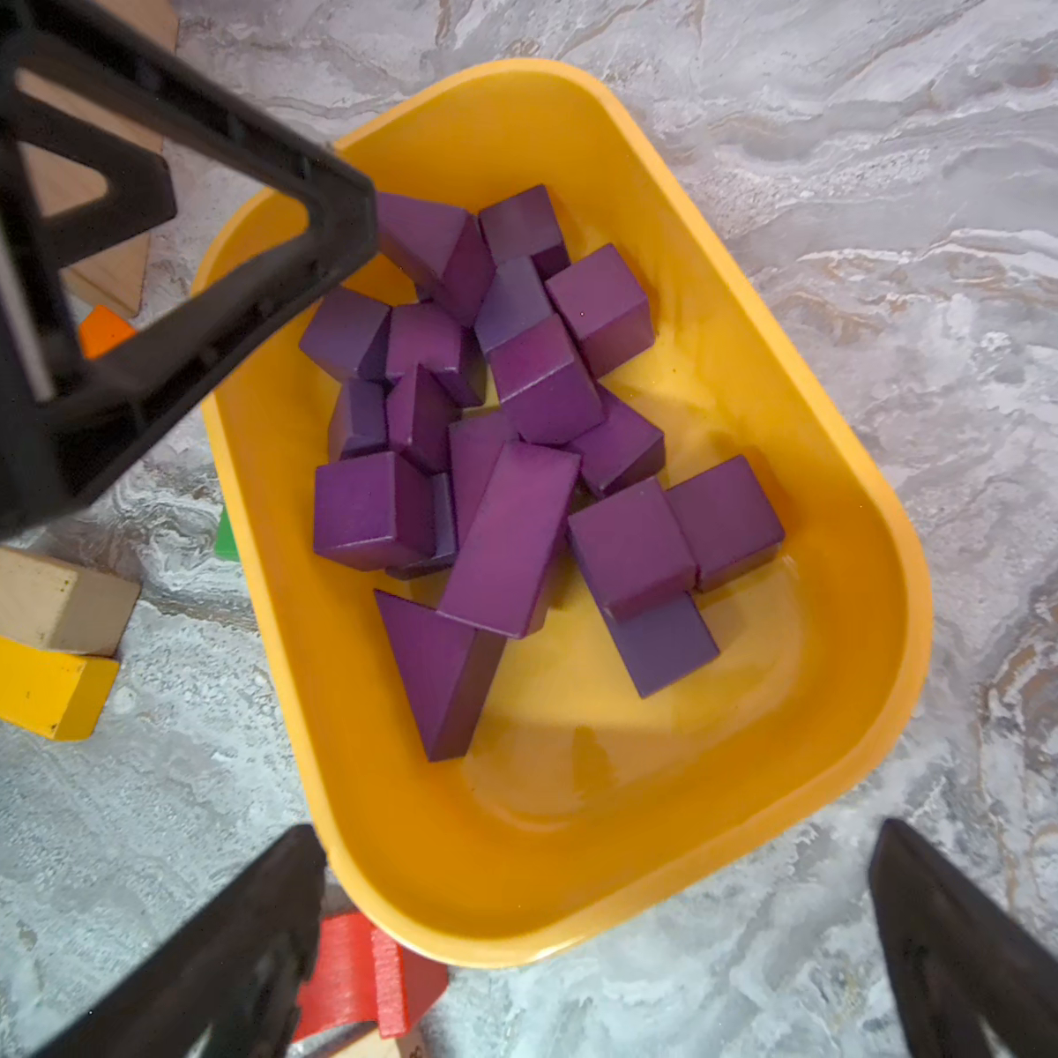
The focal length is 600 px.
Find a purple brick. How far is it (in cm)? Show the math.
Pixel: (600, 299)
Edges: (570, 330), (641, 288)
Size in pixels = sqrt((641 - 570)^2 + (330 - 288)^2) = 82 px
Real size: about 2.9 cm
Distance = focal length * real size / size in pixels = 600 * 2.9 / 82 = 21.2 cm
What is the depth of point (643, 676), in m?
0.192
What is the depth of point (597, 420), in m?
0.213
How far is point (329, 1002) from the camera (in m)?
0.186
